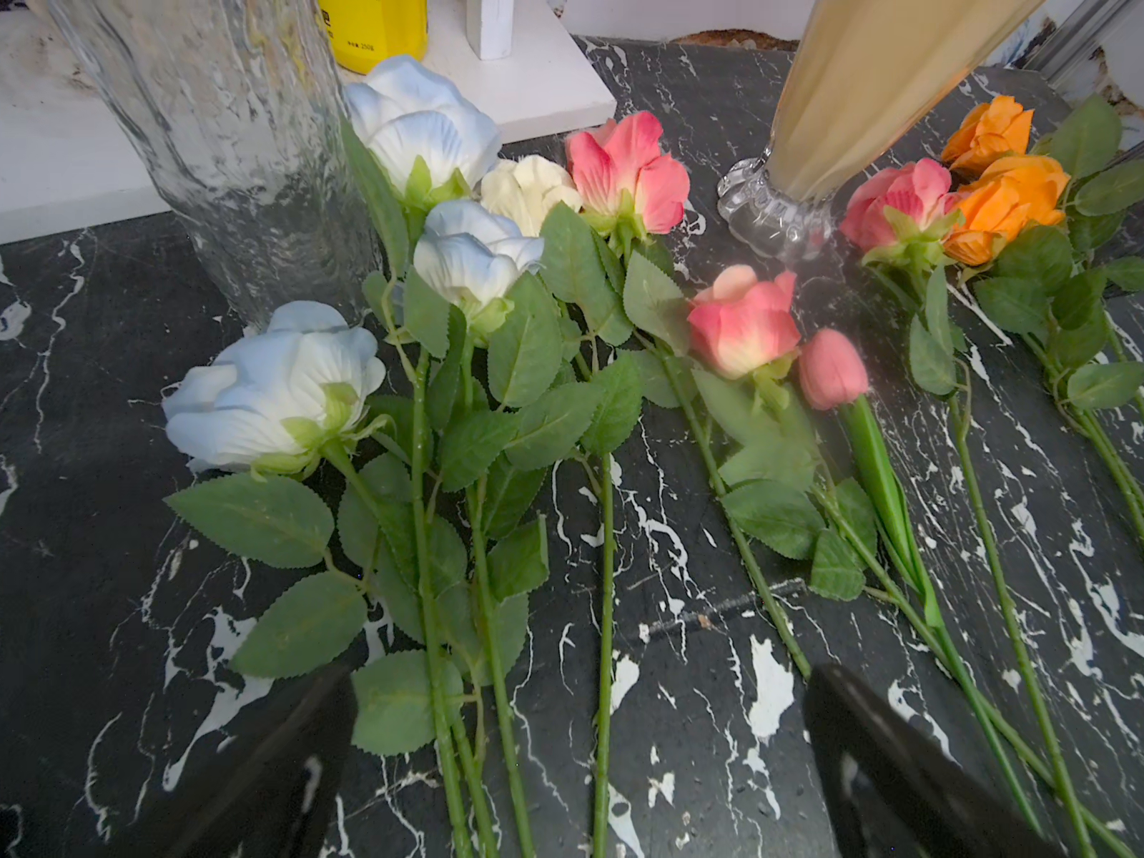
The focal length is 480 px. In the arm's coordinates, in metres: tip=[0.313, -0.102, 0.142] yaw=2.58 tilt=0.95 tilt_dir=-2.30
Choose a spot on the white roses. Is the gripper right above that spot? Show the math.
White roses: at (274, 402)
Spot straight below the gripper: (516, 683)
Error right in the picture ~ -0.107 m
Error up in the picture ~ 0.096 m
Picture right, in the arm's axes = (cos(yaw), sin(yaw)) = (cos(2.58), sin(2.58)) = (-0.846, 0.533)
Picture up, in the arm's axes = (-sin(yaw), cos(yaw)) = (-0.533, -0.846)
Move = error right * picture right + error up * picture up = -0.107 * (-0.846, 0.533) + 0.096 * (-0.533, -0.846) = (0.039, -0.138) m
Goal = tip + move = (0.313, -0.102) + (0.039, -0.138) = (0.352, -0.240) m
Length of the move = sqrt(0.039**2 + (-0.138)**2) = 0.143 m
Lined up (within 0.02 m)? 0.143 >= 0.02, so no
